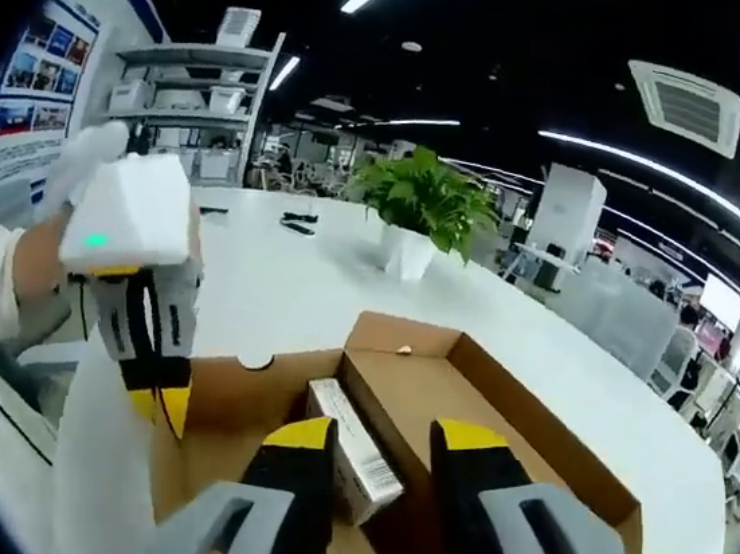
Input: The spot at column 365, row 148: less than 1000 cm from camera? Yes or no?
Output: yes
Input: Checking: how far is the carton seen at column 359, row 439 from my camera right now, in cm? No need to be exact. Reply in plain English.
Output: 18 cm.
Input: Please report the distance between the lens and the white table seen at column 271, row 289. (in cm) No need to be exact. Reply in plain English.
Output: The white table seen at column 271, row 289 sits about 49 cm away.
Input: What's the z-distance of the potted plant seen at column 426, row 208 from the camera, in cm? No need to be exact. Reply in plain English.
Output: The depth is 62 cm.
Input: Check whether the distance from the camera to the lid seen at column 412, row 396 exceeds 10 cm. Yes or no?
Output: yes
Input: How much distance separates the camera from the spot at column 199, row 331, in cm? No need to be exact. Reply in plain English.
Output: Somewhere near 32 cm.
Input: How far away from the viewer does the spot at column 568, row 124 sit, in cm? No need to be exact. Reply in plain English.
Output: Roughly 252 cm from the viewpoint.
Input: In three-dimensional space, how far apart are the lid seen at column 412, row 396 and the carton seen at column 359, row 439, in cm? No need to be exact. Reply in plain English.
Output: Looks like 6 cm.
